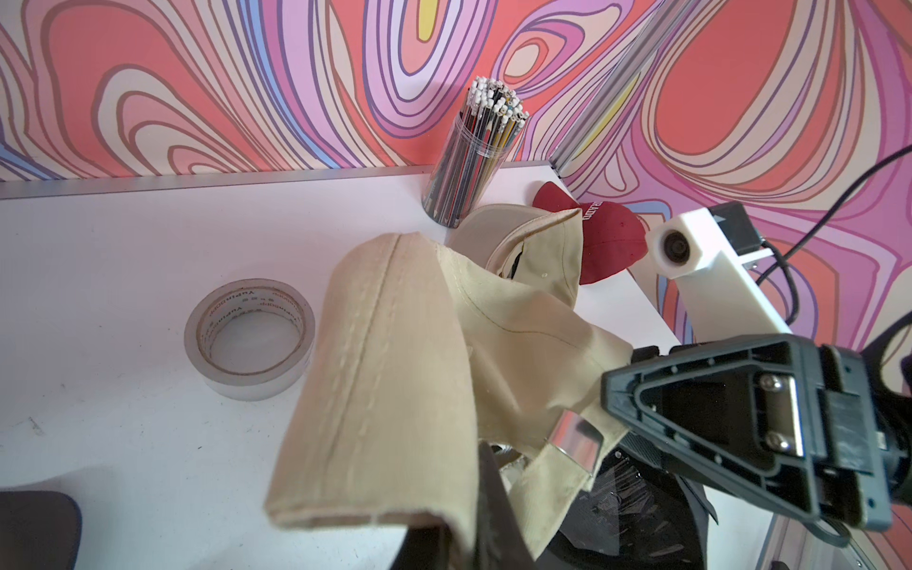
Say the tape roll is blown rightward. Does it drift toward the middle or the edge of the image? the middle
If this photo were flipped left to right, which half would the tape roll appear in, right or left? right
